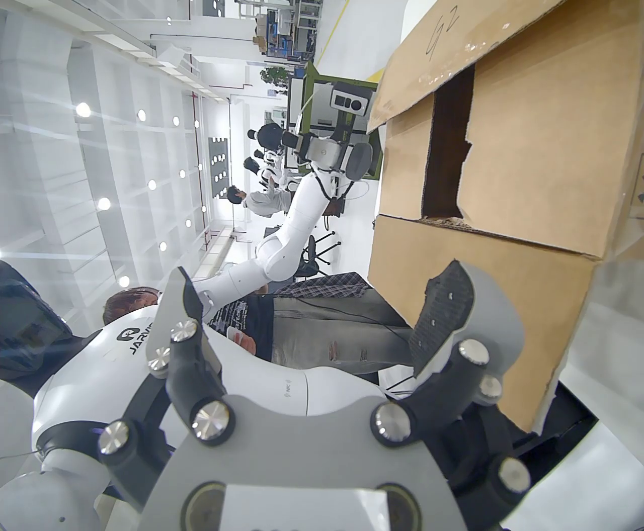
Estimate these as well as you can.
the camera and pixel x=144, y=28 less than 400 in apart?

yes

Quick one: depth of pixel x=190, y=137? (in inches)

~236 in

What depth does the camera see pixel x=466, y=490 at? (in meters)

~0.06 m

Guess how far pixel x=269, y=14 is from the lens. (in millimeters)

~3985 mm

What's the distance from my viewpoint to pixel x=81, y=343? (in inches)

~16 in

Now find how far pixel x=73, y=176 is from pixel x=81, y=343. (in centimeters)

~513 cm

